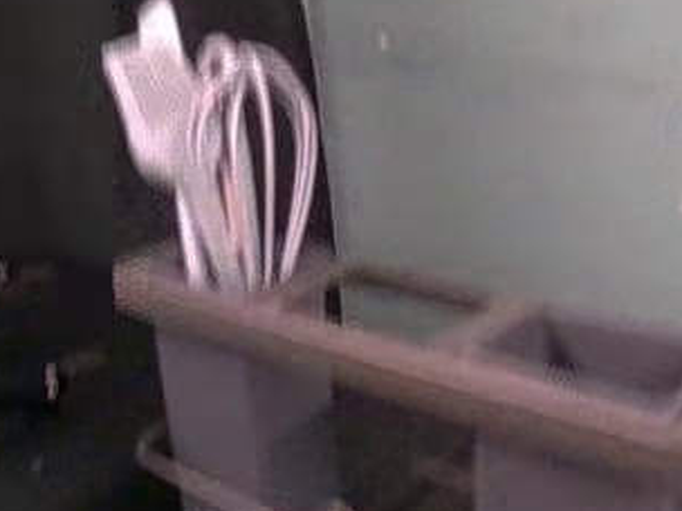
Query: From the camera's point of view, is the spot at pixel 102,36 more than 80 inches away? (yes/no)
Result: No.
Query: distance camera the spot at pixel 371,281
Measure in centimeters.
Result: Approximately 33.2 centimeters.
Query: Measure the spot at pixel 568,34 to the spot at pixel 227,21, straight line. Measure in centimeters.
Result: Approximately 35.8 centimeters.
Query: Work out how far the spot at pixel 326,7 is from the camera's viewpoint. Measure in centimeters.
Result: Approximately 95.6 centimeters.
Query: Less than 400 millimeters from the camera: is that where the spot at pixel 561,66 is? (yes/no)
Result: No.
